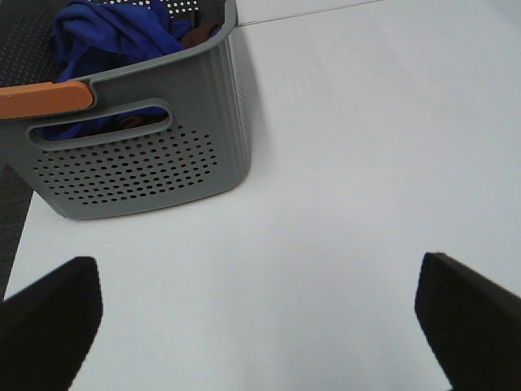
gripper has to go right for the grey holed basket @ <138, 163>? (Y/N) N.
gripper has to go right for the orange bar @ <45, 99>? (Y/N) N.
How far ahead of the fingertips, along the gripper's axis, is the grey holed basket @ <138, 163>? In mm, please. 268 mm.
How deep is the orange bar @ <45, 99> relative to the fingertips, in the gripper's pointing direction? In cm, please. 20.8 cm.
